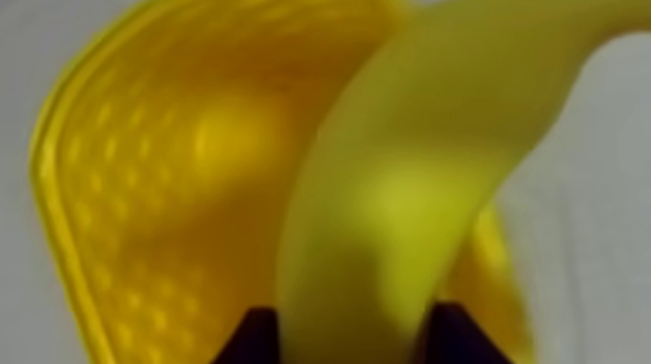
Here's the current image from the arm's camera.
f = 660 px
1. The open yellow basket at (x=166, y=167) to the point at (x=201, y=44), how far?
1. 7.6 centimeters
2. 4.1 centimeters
1.
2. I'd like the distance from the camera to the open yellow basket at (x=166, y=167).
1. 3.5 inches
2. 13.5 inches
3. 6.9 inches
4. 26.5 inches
2.
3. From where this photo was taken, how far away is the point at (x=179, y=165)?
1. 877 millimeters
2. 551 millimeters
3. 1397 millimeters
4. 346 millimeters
4.
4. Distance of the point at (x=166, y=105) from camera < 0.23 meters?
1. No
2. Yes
1.
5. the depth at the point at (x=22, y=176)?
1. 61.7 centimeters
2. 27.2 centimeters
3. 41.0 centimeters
3.
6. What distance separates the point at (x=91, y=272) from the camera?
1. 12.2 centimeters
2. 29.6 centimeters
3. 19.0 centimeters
2.
